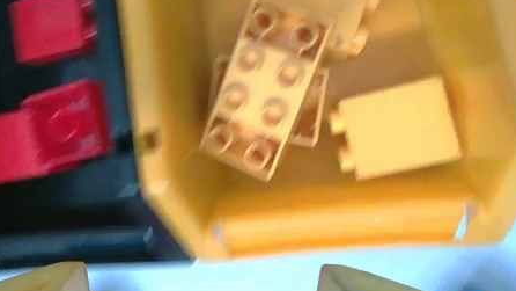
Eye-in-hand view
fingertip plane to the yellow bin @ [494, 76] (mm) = 60
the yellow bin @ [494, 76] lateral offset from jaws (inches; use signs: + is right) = 3.5
